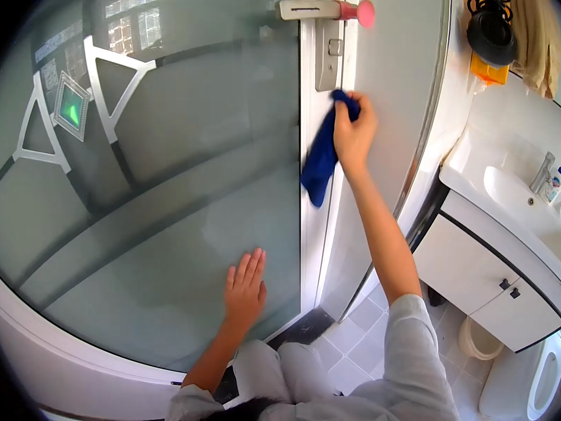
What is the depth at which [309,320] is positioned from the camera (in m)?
0.86

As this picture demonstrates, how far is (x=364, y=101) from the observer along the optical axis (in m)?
0.26

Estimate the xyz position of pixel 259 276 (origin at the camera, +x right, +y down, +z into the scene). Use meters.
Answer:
(-0.041, 0.124, 0.393)

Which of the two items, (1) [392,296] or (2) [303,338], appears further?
(2) [303,338]

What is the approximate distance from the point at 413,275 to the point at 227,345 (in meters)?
0.35

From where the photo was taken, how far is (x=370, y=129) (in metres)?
0.26

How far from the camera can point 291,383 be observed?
0.51m

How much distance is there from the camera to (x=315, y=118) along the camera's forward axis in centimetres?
28.3

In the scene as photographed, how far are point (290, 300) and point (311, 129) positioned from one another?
560 millimetres

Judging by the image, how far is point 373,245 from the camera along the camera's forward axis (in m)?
0.29

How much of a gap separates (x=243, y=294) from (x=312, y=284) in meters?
0.37

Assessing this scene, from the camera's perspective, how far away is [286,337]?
0.83 metres

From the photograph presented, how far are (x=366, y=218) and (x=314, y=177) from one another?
9.7 centimetres

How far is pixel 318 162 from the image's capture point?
296 mm

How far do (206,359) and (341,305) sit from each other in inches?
26.88

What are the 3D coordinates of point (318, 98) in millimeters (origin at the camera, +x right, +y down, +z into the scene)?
(50, -154, 264)

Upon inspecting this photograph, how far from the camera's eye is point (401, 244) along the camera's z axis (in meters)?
0.27

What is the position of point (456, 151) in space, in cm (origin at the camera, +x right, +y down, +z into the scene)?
(49.9, -16.7, 44.5)

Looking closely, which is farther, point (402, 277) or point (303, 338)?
point (303, 338)

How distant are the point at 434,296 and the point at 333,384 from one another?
674 millimetres
